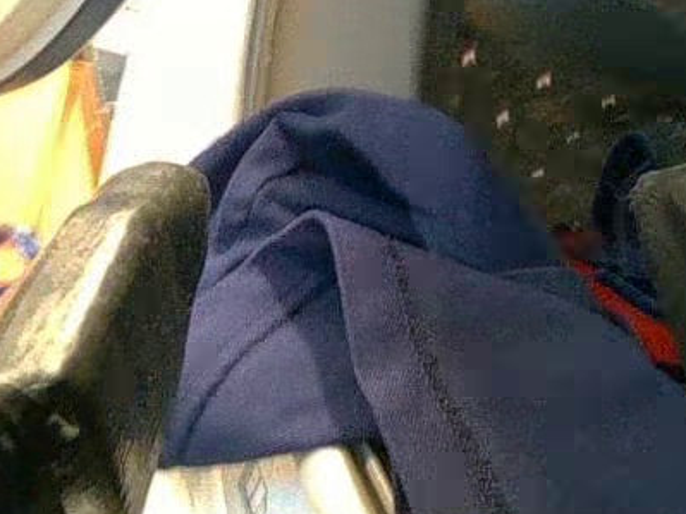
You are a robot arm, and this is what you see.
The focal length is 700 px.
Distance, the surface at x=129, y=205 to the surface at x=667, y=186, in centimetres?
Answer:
6.9 cm
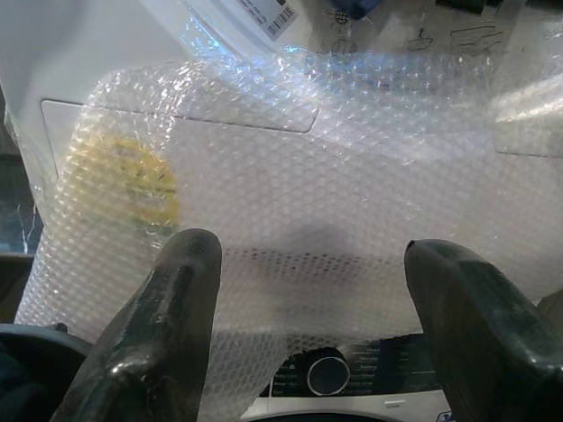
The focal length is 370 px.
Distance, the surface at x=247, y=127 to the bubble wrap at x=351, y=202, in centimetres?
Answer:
9.6 cm
